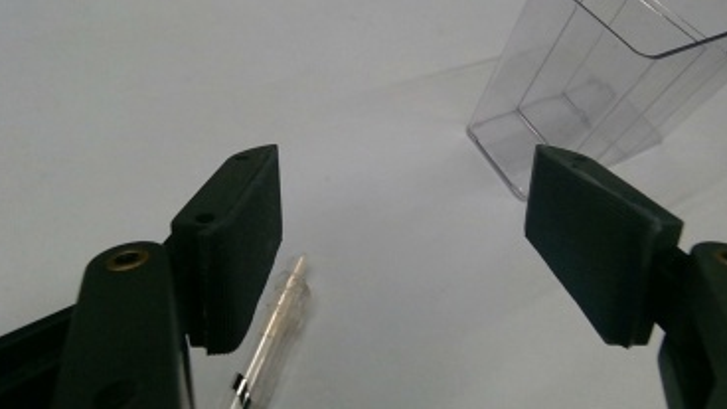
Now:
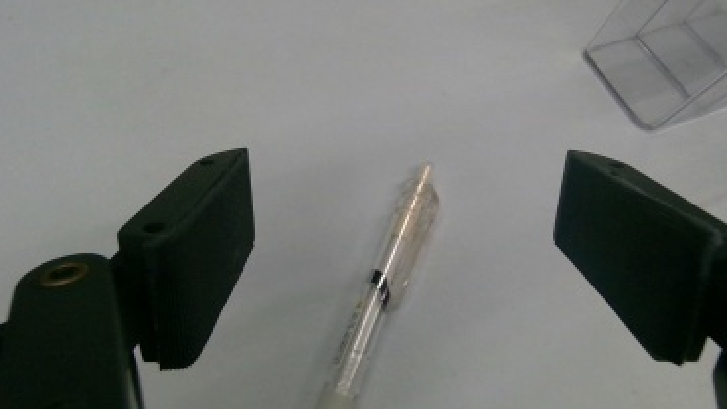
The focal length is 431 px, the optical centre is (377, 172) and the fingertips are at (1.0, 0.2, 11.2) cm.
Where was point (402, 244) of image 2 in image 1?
[267, 343]
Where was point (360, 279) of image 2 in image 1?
[227, 382]
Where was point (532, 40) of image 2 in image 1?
[418, 120]
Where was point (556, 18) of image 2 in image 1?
[442, 96]
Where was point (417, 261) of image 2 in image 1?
[289, 358]
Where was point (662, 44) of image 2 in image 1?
[541, 116]
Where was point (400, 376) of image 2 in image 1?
out of view
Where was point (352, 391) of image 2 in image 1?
out of view
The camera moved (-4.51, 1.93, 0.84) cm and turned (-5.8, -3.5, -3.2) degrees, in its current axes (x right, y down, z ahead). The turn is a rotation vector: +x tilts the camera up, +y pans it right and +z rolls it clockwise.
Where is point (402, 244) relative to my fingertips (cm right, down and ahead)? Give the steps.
In image 1: (267, 343)
Lens distortion: small
Without the rotation = (267, 343) rotated by (5.8, 3.5, 3.2) degrees = (290, 287)
Parallax in x = 290 − 402 = -112 px
Pixels from centre = 290 − 377 = -87 px
Depth = (focal length × move right − pixels from centre × move ahead) / parallax = (431 × (-4.51) − (-87) × 0.84) / (-112) = (-1943.81 − (-73.08)) / (-112) = -1870.73 / (-112) = 16.7 cm
Right of the camera = (x − centre x) × depth / focal length = (402 − 377) × 16.7 / 431 = 1.0 cm
Down from the camera = (y − centre y) × depth / focal length = (244 − 172) × 16.7 / 431 = 2.8 cm
From the fingertips = (right, down, depth) − fingertips = (1.0, 2.8, 16.7) − (1.0, 0.2, 11.2) = (0.0, 2.6, 5.5) cm
Between the fingers? no
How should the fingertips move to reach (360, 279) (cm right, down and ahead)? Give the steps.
In image 1: (227, 382)
Lens distortion: small
Without the rotation = (227, 382) rotated by (5.8, 3.5, 3.2) degrees = (252, 320)
Parallax in x = 252 − 360 = -108 px
Pixels from centre = 252 − 377 = -125 px
Depth = (focal length × move right − pixels from centre × move ahead) / parallax = (431 × (-4.51) − (-125) × 0.84) / (-108) = (-1943.81 − (-105)) / (-108) = -1838.81 / (-108) = 17.0 cm
Right of the camera = (x − centre x) × depth / focal length = (360 − 377) × 17.0 / 431 = -0.7 cm
Down from the camera = (y − centre y) × depth / focal length = (279 − 172) × 17.0 / 431 = 4.2 cm
From the fingertips = (right, down, depth) − fingertips = (-0.7, 4.2, 17.0) − (1.0, 0.2, 11.2) = (-1.7, 4.0, 5.8) cm
Between the fingers? no
